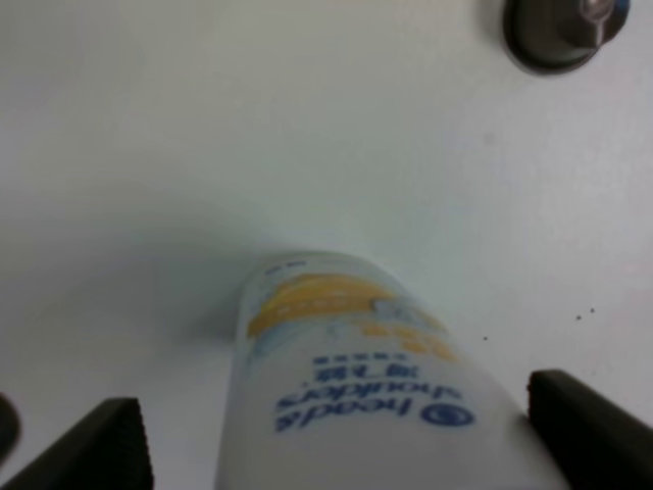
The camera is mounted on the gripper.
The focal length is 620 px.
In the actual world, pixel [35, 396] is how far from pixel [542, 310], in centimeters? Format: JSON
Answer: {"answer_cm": 18.7}
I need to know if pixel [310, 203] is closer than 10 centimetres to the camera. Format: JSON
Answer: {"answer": false}
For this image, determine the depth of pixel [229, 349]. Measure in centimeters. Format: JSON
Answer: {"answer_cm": 22.4}
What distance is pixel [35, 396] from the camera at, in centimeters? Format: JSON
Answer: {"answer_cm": 21.9}
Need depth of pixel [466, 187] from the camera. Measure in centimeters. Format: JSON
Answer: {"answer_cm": 22.4}
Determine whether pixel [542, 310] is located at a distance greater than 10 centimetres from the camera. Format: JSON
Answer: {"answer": true}
